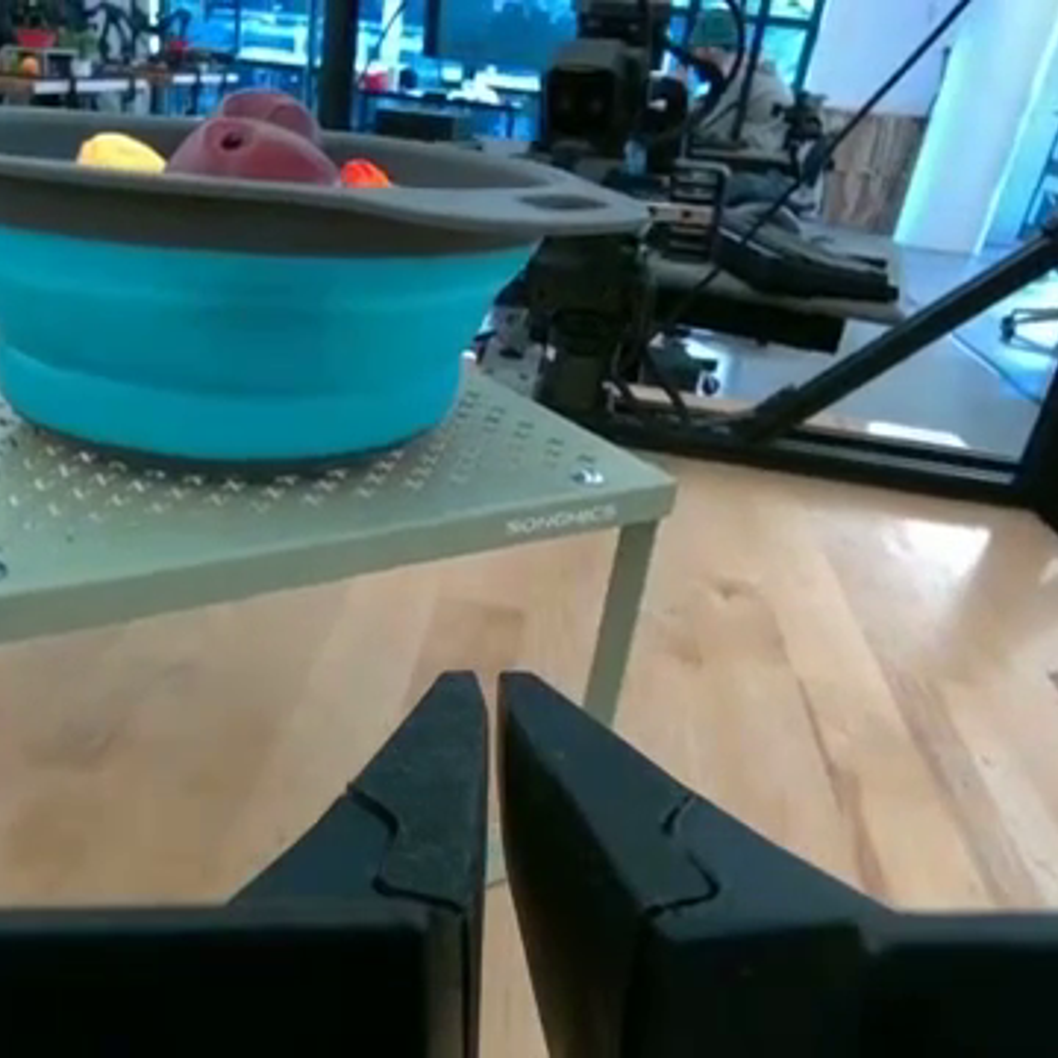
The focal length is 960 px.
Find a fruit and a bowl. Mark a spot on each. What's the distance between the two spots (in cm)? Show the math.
Fruit: at (242, 148), depth: about 20.5 cm
Bowl: at (233, 318), depth: about 21.4 cm
Offset in the image plane: about 3.5 cm
Depth offset = 21.4 - 20.5 = 0.9 cm
Total distance = sqrt(offset in the image plane^2 + depth offset^2) = sqrt(3.5^2 + 0.9^2) = 3.6 cm
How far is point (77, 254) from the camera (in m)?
0.205
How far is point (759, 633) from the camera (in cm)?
52.1
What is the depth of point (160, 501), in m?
0.246
